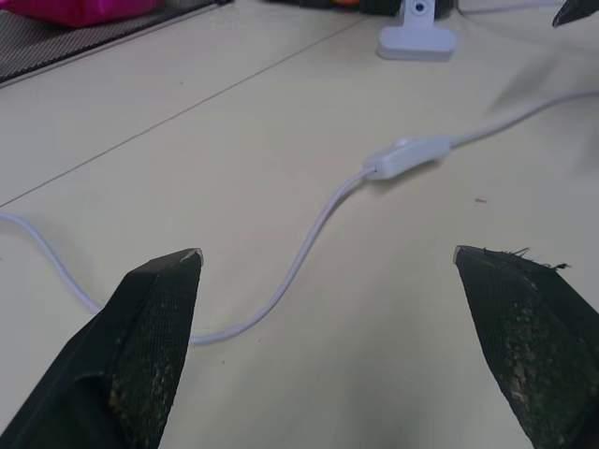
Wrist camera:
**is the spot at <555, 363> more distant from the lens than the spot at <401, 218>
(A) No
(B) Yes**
(A)

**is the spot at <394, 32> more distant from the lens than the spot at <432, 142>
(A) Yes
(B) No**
(A)

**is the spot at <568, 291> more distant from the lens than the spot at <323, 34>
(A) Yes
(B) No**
(B)

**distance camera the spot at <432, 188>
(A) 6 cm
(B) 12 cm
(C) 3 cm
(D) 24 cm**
(D)

